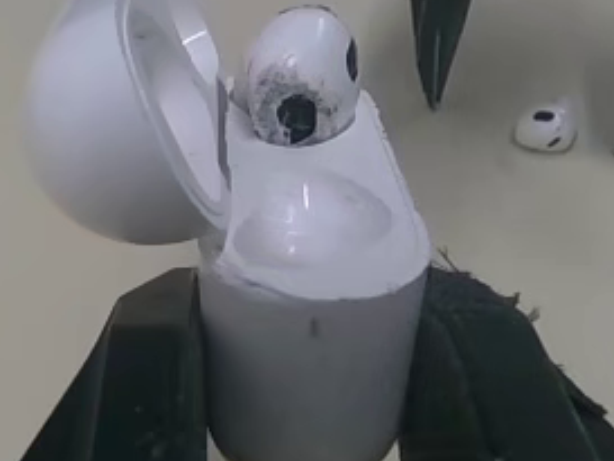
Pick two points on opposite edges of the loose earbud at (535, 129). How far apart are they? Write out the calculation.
Physical size ~ 1.8 cm
Edge pixels: (513, 129), (574, 129)
Size in the image = 574 - 513 = 61 px
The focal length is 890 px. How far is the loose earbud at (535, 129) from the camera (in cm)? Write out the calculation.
Distance = focal length * physical size / size in the image = 890 * 1.8 / 61 = 26.3 cm
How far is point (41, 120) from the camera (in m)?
0.075
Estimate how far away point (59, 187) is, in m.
0.078
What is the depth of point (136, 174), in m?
0.075
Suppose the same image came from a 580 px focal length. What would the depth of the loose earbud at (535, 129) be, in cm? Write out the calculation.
Distance = focal length * physical size / size in the image = 580 * 1.8 / 61 = 17.1 cm
